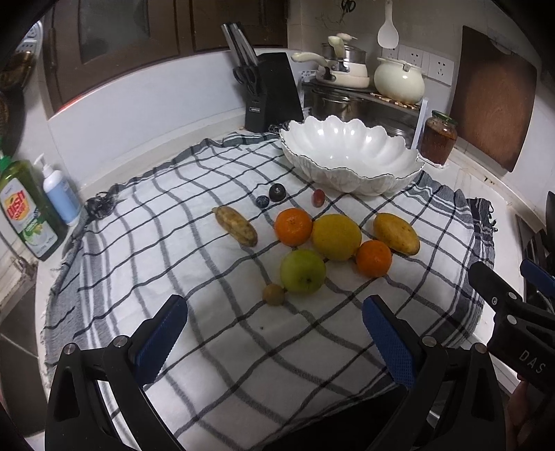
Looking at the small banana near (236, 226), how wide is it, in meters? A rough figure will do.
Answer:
I'd estimate 0.03 meters.
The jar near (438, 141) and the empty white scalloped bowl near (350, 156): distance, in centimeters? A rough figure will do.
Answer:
approx 28 centimeters
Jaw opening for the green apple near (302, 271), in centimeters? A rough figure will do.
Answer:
5 centimeters, roughly.
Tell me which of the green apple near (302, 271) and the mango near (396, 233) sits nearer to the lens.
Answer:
The green apple, it seems.
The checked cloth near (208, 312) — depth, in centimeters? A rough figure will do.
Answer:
It's about 22 centimeters away.
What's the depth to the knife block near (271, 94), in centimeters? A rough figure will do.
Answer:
The camera is 46 centimeters from the knife block near (271, 94).
